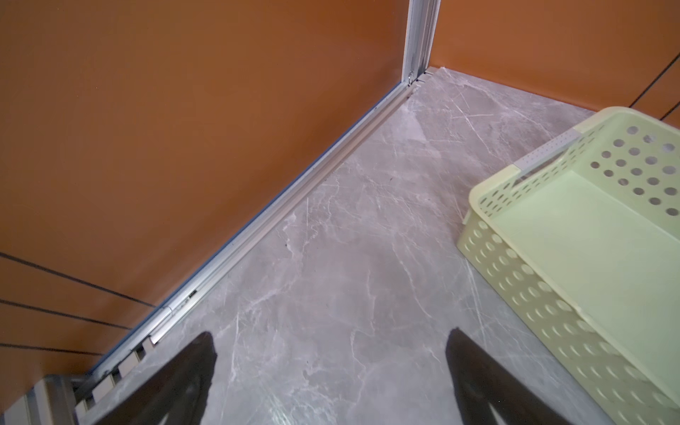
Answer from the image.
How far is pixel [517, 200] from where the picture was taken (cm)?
28.2
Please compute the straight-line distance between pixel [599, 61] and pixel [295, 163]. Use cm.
47.0
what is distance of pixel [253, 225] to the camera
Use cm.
35.1
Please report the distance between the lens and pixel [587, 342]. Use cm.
17.1
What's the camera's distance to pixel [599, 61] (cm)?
34.5
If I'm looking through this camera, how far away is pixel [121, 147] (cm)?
21.4
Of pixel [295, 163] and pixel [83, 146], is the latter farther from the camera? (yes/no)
No
